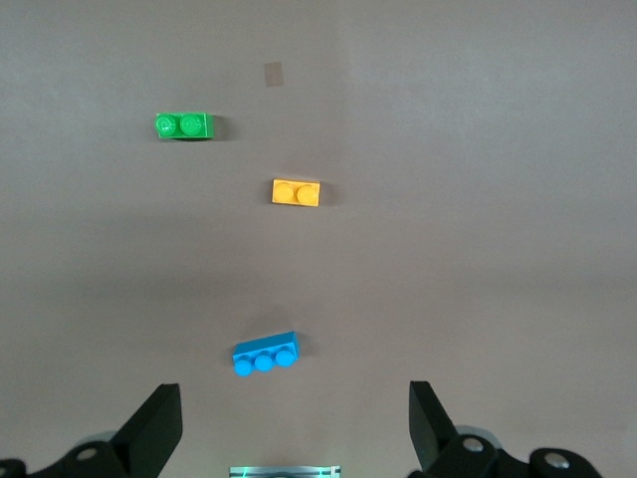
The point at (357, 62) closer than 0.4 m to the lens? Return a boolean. False
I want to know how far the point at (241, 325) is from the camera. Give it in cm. I'd say 60.6 cm.
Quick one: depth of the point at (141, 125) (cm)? Approximately 52.8 cm.
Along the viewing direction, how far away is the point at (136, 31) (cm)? Close to 49.9 cm.
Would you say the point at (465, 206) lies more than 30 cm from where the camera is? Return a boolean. True
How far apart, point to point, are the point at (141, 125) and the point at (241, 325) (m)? ~0.324 m
